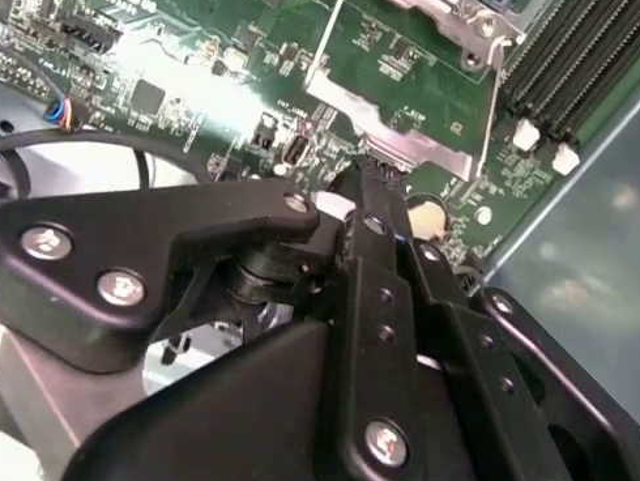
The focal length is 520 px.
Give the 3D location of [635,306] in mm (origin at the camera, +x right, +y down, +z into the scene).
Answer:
(100, 21, 162)

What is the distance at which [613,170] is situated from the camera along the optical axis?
7.62 inches

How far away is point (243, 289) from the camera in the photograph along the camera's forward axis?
0.108 m

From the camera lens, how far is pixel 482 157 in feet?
0.697

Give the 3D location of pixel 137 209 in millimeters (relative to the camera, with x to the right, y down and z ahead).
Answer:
(-30, -5, 85)

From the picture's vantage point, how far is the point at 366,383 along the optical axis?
7.0cm

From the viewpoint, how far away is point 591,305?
0.178 metres

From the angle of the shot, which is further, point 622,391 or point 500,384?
point 622,391

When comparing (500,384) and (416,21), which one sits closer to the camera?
(500,384)

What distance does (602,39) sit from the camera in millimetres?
185

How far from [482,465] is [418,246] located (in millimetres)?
67

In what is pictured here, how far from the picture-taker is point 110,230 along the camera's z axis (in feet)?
0.254

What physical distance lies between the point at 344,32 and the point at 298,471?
0.527 ft

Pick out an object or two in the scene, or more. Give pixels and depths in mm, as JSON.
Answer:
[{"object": "cpu cover", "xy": [414, 148], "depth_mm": 211}]

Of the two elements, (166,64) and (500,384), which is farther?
(166,64)

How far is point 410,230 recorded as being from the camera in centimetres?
14.0

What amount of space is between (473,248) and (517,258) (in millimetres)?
21

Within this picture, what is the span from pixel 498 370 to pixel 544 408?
23 millimetres
